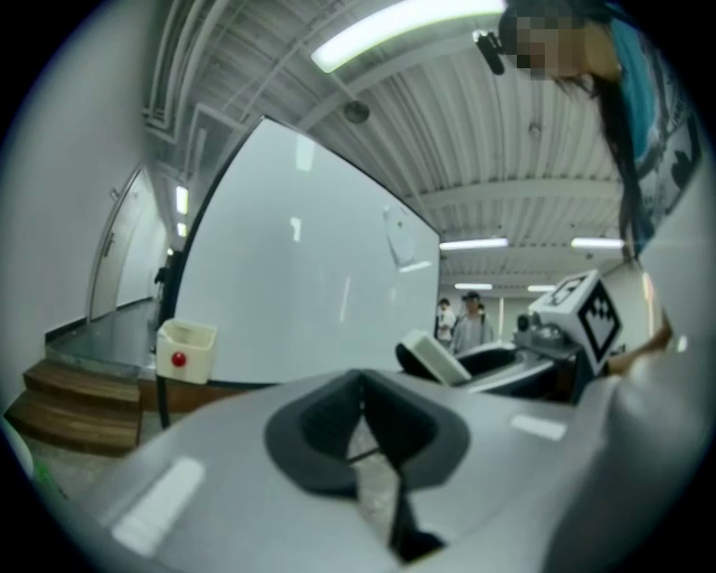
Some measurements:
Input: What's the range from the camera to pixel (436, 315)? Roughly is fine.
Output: roughly 102 centimeters
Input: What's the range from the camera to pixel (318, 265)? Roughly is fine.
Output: roughly 55 centimeters
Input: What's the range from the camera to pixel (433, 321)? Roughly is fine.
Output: roughly 99 centimeters
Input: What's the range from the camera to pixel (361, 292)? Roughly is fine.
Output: roughly 66 centimeters
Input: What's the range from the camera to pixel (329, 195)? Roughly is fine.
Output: roughly 59 centimeters
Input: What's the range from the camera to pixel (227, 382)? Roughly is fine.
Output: roughly 36 centimeters
